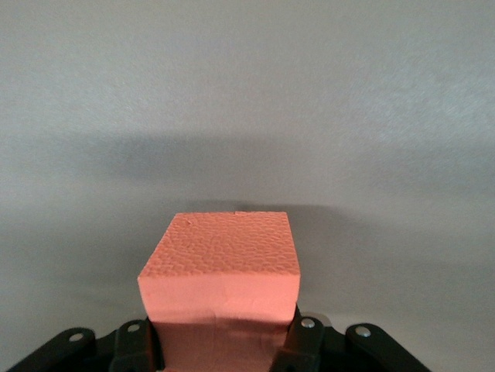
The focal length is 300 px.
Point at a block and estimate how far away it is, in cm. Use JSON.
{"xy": [219, 279], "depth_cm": 11.1}
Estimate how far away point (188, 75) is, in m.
0.191
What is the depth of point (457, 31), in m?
0.167
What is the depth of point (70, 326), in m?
0.247
